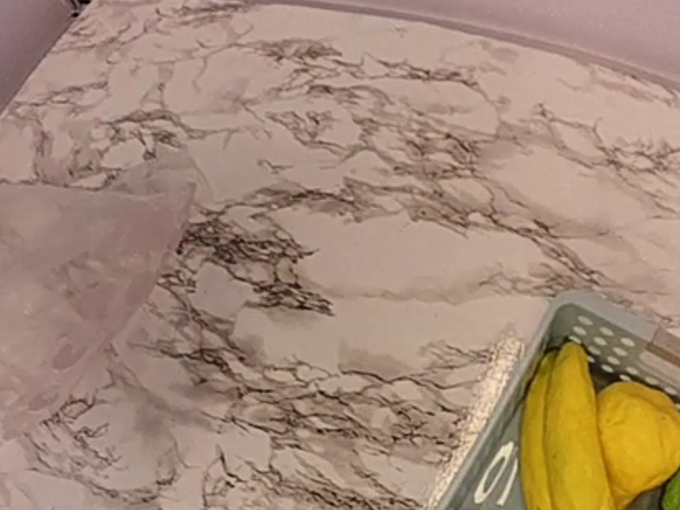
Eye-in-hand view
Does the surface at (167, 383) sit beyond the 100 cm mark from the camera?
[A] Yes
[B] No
[B] No
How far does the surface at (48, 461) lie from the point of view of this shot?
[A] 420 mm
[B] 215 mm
[A] 420 mm
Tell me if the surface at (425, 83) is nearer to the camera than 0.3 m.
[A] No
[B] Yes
[A] No
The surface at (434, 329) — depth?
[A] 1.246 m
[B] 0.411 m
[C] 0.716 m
[B] 0.411 m
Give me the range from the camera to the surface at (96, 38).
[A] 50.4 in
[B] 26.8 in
[B] 26.8 in
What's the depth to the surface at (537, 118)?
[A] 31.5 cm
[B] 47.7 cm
[B] 47.7 cm
